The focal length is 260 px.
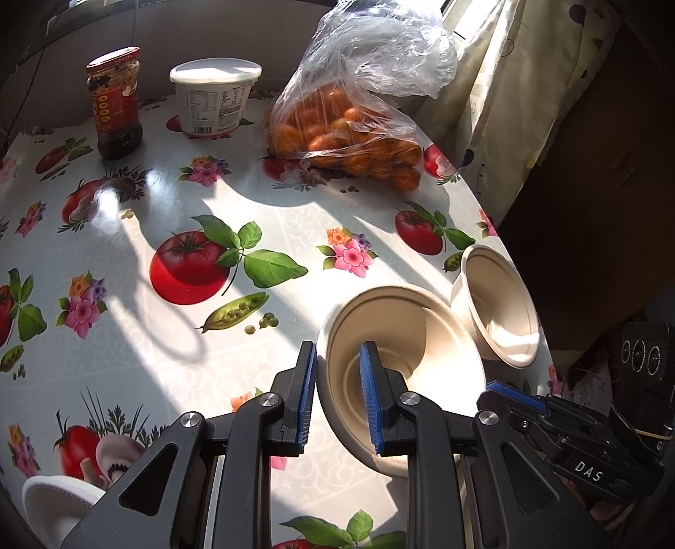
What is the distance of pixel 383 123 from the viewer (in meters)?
0.274

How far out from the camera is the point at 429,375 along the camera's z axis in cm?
18.7

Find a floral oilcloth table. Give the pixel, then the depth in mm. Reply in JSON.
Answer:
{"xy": [169, 359], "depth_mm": 146}

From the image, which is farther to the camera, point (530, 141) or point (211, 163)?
point (530, 141)

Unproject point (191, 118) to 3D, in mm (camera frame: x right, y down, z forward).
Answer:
(-176, -201, 233)

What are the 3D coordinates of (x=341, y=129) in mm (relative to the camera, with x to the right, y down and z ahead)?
(6, -177, 261)

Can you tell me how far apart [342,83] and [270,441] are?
1.058 feet

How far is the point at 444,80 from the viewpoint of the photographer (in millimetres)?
165

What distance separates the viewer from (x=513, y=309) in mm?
247

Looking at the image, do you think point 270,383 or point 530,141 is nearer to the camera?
point 270,383

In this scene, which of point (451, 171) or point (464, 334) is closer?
point (464, 334)

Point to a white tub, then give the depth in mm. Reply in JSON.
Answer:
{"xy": [215, 97], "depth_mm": 215}

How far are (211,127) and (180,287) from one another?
21.7cm

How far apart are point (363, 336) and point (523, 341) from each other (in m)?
0.186

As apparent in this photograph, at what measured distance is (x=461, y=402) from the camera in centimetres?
15.7

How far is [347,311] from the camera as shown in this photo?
15.9 cm

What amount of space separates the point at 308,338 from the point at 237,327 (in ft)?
0.174

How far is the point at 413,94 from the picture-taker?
0.634 feet

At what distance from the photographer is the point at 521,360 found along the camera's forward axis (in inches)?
7.31

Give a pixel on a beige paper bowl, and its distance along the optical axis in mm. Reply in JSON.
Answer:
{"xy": [422, 338], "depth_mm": 195}

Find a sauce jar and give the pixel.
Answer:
(114,106)
